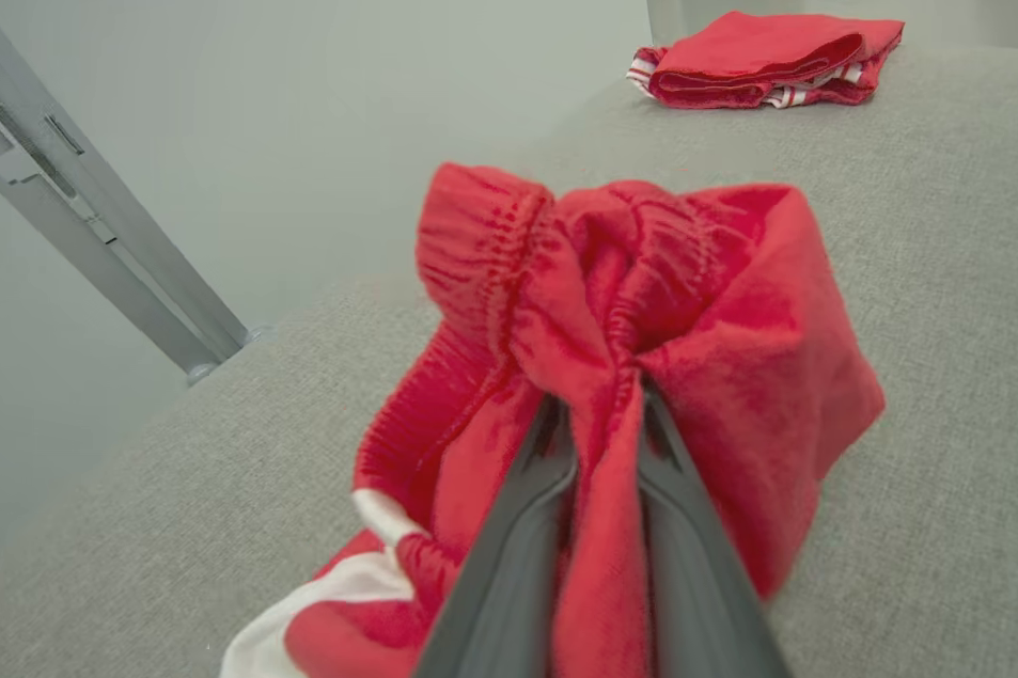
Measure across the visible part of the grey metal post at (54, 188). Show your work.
Physical size ≈ 8.7 cm
Edge pixels: (22, 215), (99, 152)
Size in pixels = √((99 − 22)² + (215 − 152)²) = 99 px
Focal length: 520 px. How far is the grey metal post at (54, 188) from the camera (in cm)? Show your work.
Distance from the camera = focal length × physical size ÷ size in pixels = 520 × 8.7 ÷ 99 = 45.7 cm
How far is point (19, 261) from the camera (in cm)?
44.6
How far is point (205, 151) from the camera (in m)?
0.53
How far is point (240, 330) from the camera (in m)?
0.61
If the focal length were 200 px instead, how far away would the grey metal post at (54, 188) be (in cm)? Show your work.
Distance from the camera = focal length × physical size ÷ size in pixels = 200 × 8.7 ÷ 99 = 17.6 cm
